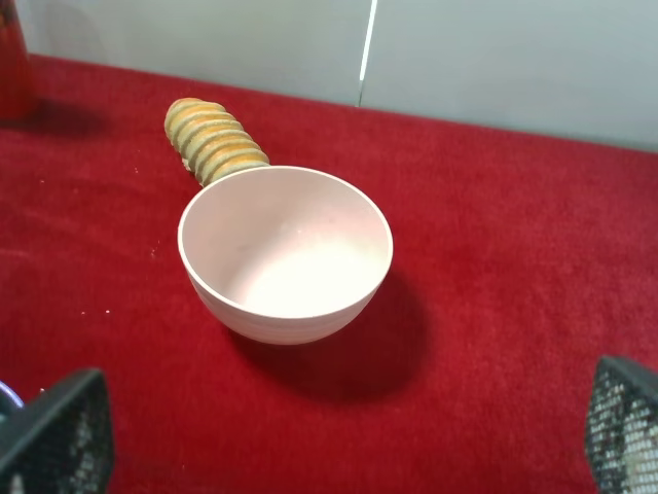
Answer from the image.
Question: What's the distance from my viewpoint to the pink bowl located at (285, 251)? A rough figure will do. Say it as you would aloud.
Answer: Twenty inches

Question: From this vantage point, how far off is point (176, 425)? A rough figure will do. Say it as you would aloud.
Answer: Sixteen inches

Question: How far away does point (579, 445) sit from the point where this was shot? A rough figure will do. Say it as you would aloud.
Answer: Seventeen inches

